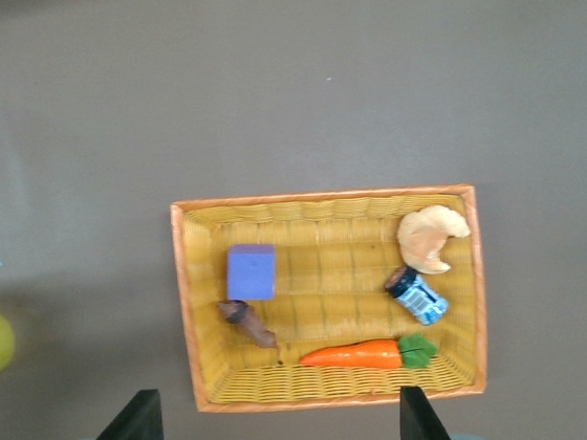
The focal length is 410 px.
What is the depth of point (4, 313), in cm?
58.9
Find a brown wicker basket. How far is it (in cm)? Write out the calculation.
Location: (333, 238)
Opposite edges: (182, 309), (483, 288)
Apparent size = √((483 - 182)² + (309 - 288)²) = 302 px
Real size ≈ 39.7 cm
Depth = focal length × real size / apparent size = 410 × 39.7 / 302 = 53.9 cm
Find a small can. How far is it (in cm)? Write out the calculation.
Location: (406, 285)
Opposite edges: (394, 273), (439, 318)
Apparent size = √((439 - 394)² + (318 - 273)²) = 64 px
Real size ≈ 8.6 cm
Depth = focal length × real size / apparent size = 410 × 8.6 / 64 = 55.1 cm
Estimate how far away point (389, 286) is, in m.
0.567
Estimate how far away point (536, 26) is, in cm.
57.0
